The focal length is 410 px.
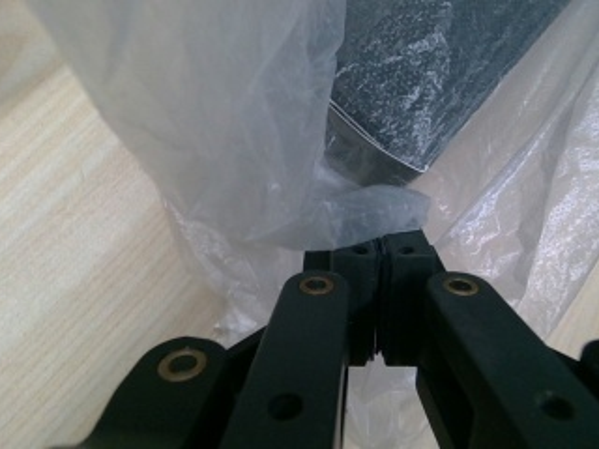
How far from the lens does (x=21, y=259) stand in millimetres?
129

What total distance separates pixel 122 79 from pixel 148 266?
5.9 cm

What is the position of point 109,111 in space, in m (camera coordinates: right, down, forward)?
(-0.062, -0.037, 0.138)

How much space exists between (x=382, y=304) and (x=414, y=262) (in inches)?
0.45

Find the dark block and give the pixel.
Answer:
[418, 75]

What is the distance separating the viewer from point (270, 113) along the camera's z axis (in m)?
0.12

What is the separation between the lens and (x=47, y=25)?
147 mm

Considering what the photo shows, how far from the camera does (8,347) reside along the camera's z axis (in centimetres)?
12.3

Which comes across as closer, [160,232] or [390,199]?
[390,199]

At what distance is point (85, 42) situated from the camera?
141 millimetres

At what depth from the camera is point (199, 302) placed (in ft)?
0.43

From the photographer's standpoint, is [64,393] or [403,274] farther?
[64,393]

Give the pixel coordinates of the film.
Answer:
[249,141]

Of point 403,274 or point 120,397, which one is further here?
point 403,274

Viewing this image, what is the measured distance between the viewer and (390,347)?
8.3 centimetres

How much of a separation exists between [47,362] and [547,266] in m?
0.17

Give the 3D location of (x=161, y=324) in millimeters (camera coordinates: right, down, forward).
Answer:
(-42, 31, 130)

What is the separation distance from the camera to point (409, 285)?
8.1 cm

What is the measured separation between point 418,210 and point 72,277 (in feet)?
0.35
